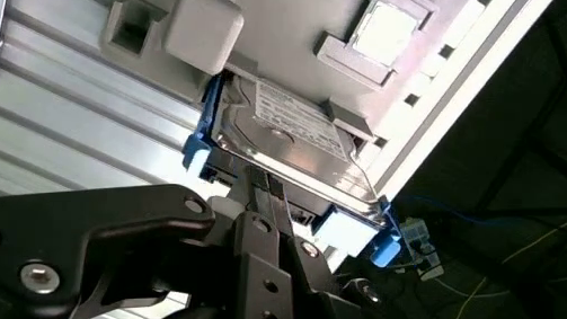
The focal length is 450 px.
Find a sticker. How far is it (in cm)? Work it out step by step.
Location: (304, 122)
Edges: (256, 98), (339, 140)
Size in the image = √((339 - 256)² + (140 - 98)²) = 93 px
Actual size ≈ 6.1 cm
Depth = focal length × actual size / size in the image = 450 × 6.1 / 93 = 29.5 cm
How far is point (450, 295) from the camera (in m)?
1.461
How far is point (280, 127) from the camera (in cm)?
25.0
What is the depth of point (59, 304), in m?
0.070
